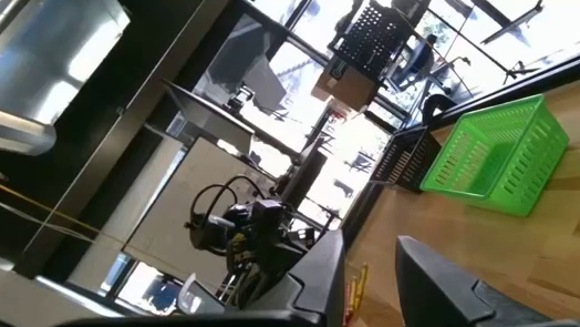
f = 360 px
Input: Identify whether the green bin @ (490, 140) is left or right of the gripper in the image.
Output: right
Input: Approach-axis distance from fingertips to the green bin, please. (in mm)
Output: ~349 mm
